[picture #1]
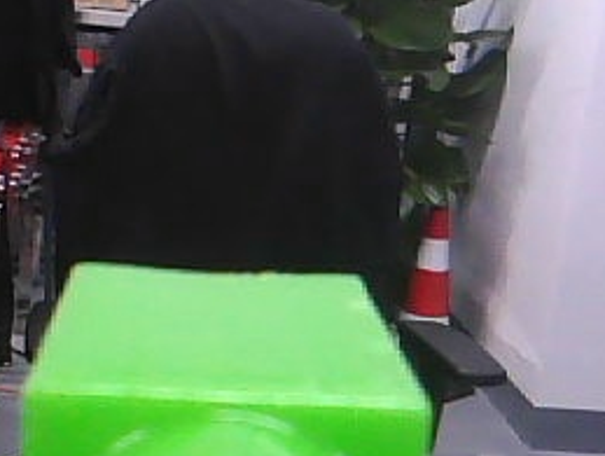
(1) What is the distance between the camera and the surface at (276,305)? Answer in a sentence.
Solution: It's about 0.110 m away.
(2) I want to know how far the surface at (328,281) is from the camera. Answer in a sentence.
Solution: The camera is 0.122 m from the surface at (328,281).
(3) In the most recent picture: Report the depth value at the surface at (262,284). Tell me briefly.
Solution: Around 0.117 m.
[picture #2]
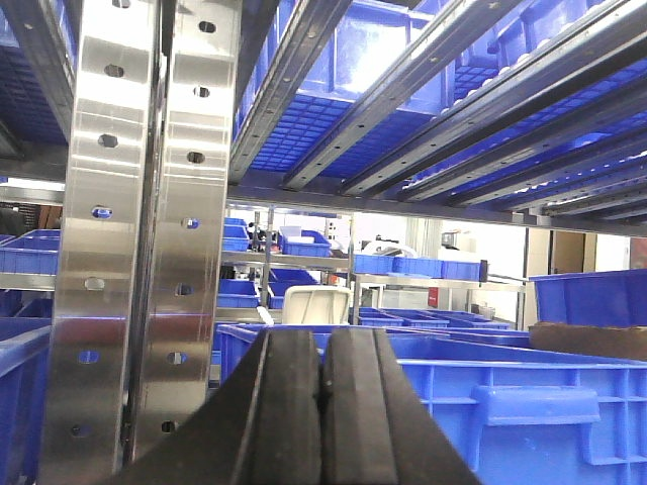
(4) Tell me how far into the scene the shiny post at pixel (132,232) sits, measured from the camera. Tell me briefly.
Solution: 0.339 m or so.
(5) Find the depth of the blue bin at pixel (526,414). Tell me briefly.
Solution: Roughly 0.381 m from the viewpoint.
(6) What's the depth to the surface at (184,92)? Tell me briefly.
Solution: Somewhere near 0.362 m.
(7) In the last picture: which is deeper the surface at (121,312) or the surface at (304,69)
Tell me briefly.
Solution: The surface at (304,69), I'd say.
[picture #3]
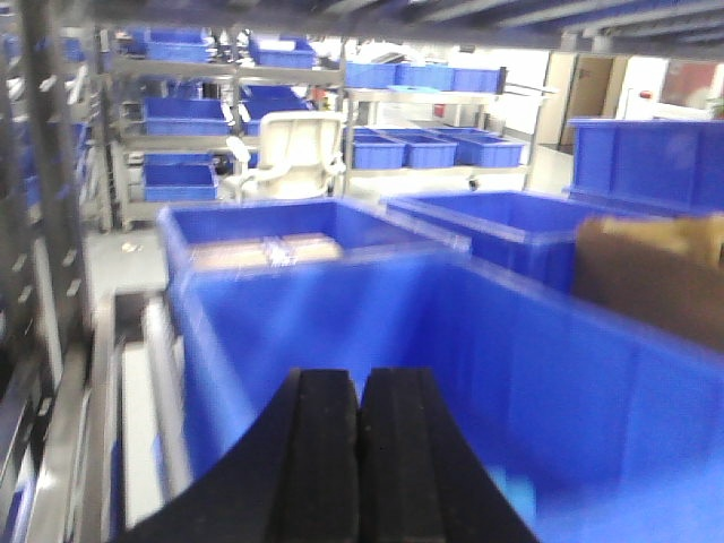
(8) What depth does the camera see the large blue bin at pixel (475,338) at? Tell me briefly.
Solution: Approximately 0.627 m.
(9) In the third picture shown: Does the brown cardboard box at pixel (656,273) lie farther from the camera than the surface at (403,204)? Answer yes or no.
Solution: no
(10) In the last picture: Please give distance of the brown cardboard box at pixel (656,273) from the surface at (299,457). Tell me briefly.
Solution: Best guess: 0.639 m.
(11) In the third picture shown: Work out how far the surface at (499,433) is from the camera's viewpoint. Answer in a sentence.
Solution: That's 0.586 m.
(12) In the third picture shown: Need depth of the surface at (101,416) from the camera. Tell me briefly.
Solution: Roughly 0.672 m from the viewpoint.
